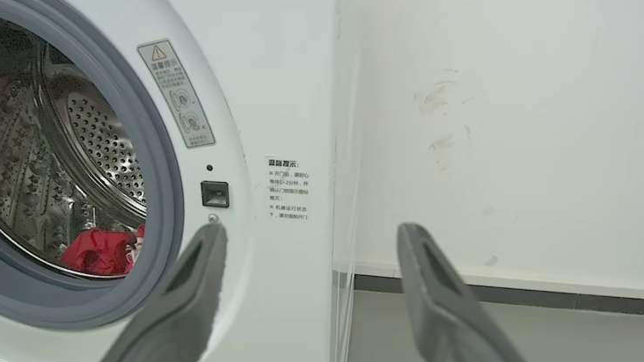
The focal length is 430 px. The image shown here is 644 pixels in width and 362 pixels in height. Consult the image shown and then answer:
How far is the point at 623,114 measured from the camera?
2.758 ft

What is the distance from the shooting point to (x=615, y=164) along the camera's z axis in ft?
2.85

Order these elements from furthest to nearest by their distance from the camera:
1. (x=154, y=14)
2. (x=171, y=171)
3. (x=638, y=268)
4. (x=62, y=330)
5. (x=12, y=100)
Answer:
(x=638, y=268), (x=12, y=100), (x=62, y=330), (x=171, y=171), (x=154, y=14)

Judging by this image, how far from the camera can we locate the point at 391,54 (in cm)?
87.2

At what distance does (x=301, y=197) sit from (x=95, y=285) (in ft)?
1.05

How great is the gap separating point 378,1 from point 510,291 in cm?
67.8

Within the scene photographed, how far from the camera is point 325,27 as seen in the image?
0.917 ft

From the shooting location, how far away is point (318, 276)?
345mm

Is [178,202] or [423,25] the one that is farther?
[423,25]

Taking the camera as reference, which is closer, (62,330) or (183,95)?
(183,95)

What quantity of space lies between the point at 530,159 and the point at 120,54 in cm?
80.4

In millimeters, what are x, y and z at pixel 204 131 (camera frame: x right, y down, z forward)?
(-91, -39, 335)

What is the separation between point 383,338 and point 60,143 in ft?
2.32

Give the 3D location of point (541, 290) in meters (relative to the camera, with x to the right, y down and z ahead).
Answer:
(0.484, 0.242, 0.963)

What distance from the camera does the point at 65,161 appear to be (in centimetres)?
72.5

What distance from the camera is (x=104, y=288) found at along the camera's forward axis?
46.4cm

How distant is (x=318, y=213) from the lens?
32.4 cm

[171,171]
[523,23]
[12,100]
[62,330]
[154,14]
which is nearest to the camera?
[154,14]

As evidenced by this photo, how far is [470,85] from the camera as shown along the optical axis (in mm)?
869

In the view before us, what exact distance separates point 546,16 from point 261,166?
722 mm

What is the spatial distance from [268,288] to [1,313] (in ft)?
1.05

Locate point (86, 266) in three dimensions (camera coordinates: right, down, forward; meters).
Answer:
(-0.311, 0.112, 0.553)

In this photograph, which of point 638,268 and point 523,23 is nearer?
point 523,23
